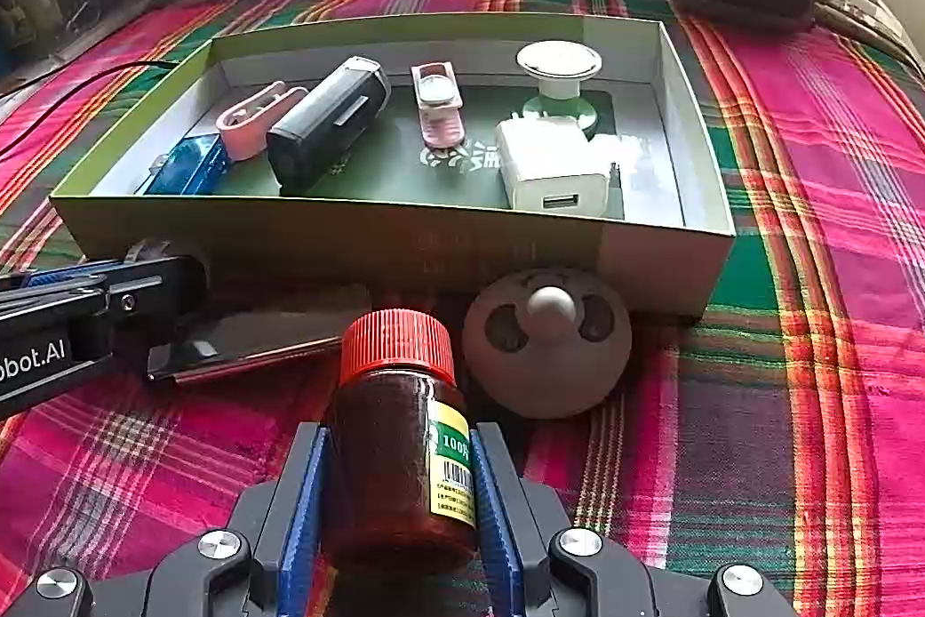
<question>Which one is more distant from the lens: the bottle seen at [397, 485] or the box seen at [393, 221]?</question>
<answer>The box is further away.</answer>
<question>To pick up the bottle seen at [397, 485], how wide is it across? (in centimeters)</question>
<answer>That'd be about 2.9 cm.</answer>
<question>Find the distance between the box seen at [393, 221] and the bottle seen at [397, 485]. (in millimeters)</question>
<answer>About 80 mm, straight-line.</answer>
